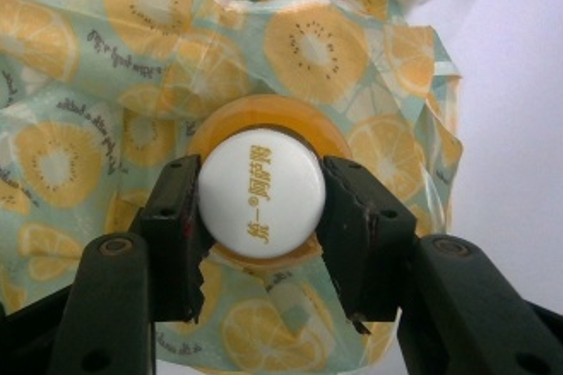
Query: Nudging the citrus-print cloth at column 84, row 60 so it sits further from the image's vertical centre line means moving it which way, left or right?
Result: Left.
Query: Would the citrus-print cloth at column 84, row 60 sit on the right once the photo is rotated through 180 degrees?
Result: Yes.
